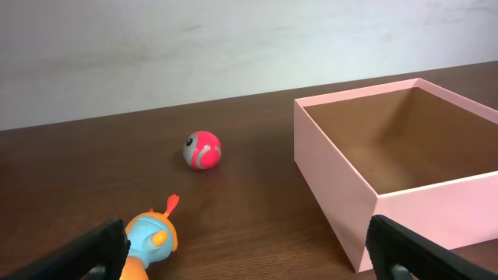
Would the orange-blue toy be cut away before the middle if you cropped the photo bit by bit from its left side? Answer in JSON. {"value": "yes"}
To grab the red ball, should the gripper head right or left in the camera's view? Answer in JSON. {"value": "left"}
Picture a shutter sliding up over the image from the bottom. Which gets covered first: the red ball or the orange-blue toy? Answer in JSON. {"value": "the orange-blue toy"}
Which of the orange-blue toy or the red ball has the larger y coordinate if y increases upward in the image? Answer in JSON. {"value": "the red ball"}
Suppose the orange-blue toy gets bumped rightward in the photo. Does that move it toward the centre? Answer in JSON. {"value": "yes"}
